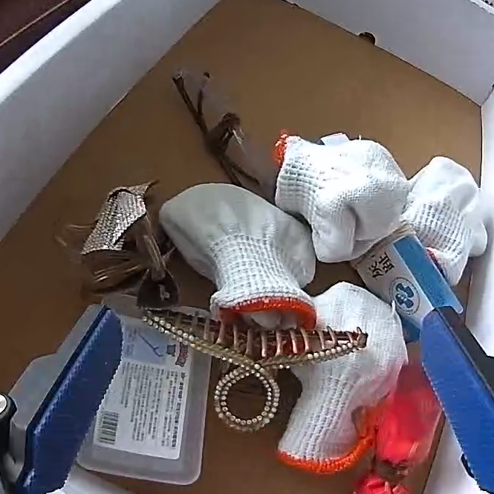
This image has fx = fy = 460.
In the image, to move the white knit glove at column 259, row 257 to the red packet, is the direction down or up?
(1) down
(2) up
(1)

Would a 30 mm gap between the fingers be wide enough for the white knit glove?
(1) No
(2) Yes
(1)

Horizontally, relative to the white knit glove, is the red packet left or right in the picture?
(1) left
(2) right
(2)

